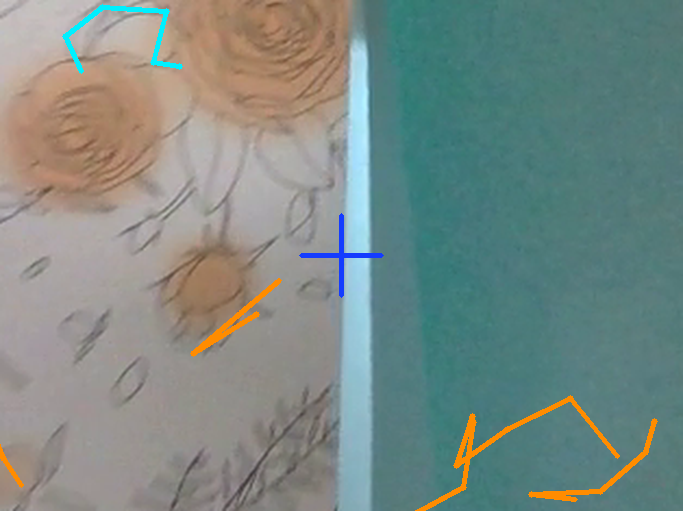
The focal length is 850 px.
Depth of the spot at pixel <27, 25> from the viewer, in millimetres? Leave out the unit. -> 161
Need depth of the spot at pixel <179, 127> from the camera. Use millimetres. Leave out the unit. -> 167
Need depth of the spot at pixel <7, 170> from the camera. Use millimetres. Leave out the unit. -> 160
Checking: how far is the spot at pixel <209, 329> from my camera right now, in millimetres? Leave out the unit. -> 167
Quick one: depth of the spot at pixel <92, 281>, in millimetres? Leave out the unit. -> 163
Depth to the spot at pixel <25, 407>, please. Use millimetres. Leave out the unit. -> 159
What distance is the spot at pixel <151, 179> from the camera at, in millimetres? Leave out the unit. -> 166
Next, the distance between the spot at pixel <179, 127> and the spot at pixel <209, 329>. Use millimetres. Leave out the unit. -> 40
